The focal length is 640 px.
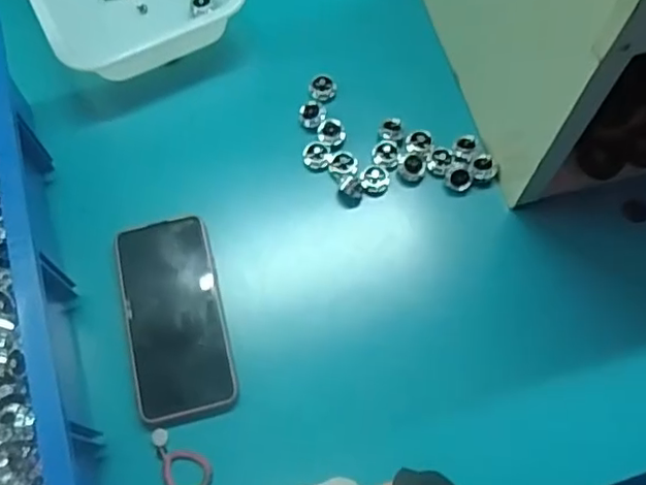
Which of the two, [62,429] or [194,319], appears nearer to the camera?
[62,429]

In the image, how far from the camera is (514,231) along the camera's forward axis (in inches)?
23.22

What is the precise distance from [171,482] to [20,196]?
0.799 feet

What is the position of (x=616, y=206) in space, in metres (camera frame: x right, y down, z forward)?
(0.269, -0.033, 0.586)

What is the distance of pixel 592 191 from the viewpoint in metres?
0.588

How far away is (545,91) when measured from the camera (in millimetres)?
567

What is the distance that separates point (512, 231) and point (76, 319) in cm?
39.6

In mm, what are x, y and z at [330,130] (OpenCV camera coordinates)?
(7, -108, 619)

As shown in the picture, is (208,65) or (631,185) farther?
(208,65)

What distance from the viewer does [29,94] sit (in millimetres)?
662

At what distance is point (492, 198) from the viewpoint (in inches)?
23.50

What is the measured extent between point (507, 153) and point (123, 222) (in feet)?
1.192

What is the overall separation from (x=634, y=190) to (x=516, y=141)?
0.381ft

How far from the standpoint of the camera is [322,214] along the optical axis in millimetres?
603

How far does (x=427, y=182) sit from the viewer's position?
0.599 m

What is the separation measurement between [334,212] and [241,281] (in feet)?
0.361

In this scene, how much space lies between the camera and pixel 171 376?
0.519 metres

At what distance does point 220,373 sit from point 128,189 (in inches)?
8.39

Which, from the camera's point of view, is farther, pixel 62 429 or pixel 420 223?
pixel 420 223

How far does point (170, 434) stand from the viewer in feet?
1.668

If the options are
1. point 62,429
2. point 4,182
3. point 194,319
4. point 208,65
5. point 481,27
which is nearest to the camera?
point 62,429

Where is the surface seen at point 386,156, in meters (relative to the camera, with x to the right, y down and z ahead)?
(0.060, -0.081, 0.605)

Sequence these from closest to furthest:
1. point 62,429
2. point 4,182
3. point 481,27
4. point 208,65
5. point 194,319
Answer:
point 62,429
point 4,182
point 194,319
point 481,27
point 208,65
